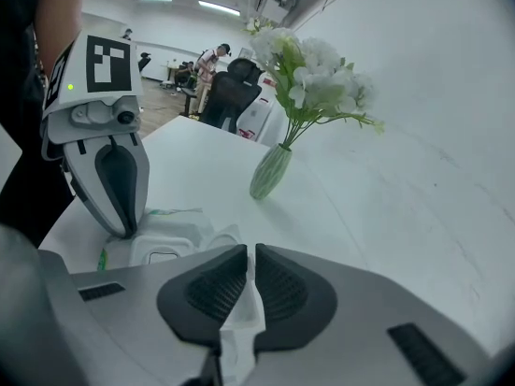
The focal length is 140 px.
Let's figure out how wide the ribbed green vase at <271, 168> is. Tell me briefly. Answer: Best guess: 5.6 cm.
